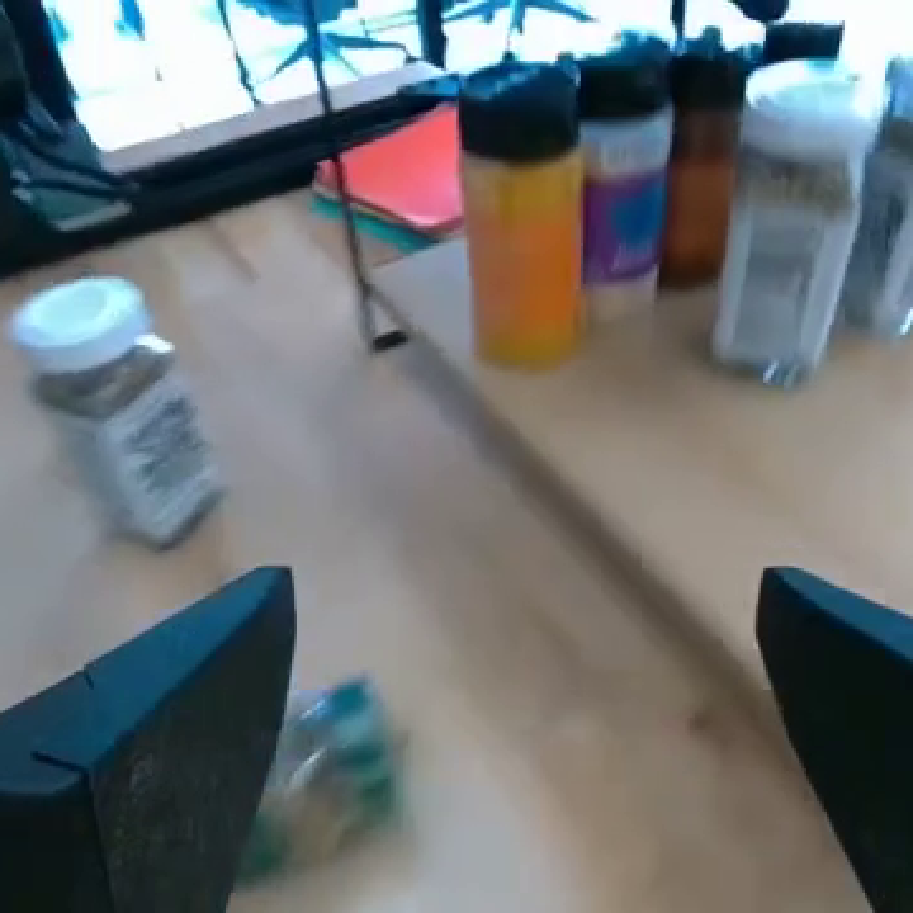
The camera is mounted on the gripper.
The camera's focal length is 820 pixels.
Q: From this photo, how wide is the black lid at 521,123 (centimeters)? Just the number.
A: 4.0
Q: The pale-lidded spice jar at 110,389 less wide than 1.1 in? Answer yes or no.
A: no
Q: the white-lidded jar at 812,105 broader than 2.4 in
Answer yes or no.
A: no
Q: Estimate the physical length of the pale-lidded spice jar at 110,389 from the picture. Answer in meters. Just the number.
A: 0.109
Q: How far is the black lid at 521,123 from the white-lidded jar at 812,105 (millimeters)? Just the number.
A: 96
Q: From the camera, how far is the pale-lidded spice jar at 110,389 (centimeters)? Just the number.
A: 29.8
